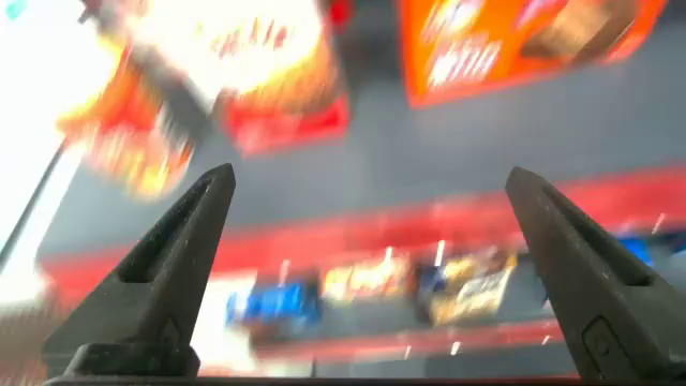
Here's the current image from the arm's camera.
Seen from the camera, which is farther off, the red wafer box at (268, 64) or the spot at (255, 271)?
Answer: spot at (255, 271)
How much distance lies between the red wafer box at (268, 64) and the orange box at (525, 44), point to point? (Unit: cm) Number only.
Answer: 19.0
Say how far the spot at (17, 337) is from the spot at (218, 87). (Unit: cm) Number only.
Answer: 31.6
